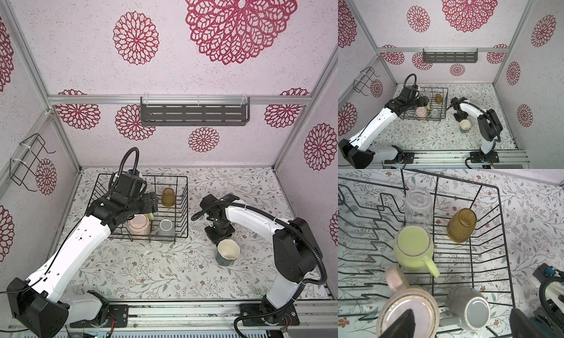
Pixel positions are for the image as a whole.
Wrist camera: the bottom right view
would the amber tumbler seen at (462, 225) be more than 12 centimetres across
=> no
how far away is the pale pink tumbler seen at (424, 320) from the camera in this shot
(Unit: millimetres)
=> about 182 millimetres
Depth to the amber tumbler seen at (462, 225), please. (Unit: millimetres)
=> about 291 millimetres
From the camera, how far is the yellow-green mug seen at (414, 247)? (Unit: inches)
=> about 8.5 inches
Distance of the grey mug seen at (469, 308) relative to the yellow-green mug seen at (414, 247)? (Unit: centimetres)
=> about 14.2 centimetres
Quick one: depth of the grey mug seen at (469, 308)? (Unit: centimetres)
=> about 22.2 centimetres
